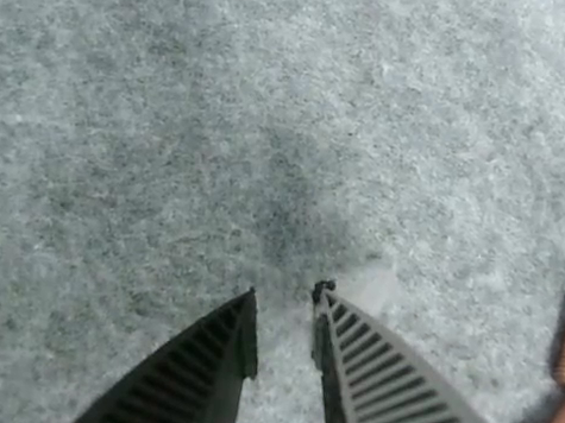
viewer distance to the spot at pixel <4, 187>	14.2 cm
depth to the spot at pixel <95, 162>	14.9 cm
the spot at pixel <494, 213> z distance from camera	17.3 cm
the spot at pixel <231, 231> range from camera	15.2 cm
